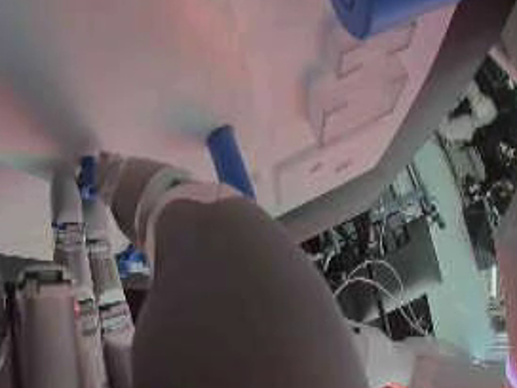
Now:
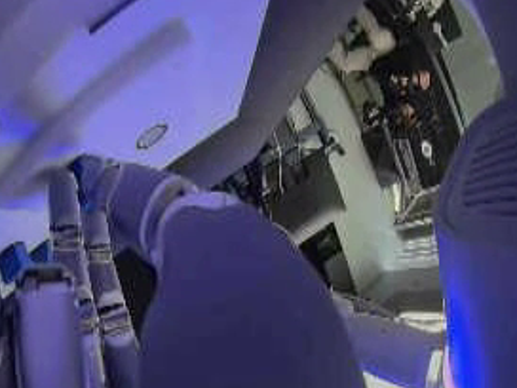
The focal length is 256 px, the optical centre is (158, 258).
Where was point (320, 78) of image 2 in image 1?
[424, 145]
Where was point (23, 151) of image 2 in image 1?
[305, 152]
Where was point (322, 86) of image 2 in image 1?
[428, 155]
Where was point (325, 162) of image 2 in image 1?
[426, 231]
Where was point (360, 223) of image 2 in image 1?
[454, 301]
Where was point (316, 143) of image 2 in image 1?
[418, 210]
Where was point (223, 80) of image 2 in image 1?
[378, 143]
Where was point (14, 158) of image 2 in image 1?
[299, 154]
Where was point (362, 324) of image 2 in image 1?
[447, 363]
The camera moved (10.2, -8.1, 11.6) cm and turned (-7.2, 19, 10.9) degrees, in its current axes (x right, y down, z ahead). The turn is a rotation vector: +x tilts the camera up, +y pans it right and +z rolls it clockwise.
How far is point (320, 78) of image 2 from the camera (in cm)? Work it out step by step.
In image 1: (424, 145)
Lens distortion: too large to triangulate
Depth ≈ 229.9 cm
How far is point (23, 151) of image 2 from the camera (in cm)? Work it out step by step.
In image 1: (305, 152)
Lens distortion: too large to triangulate
Depth ≈ 9.9 cm
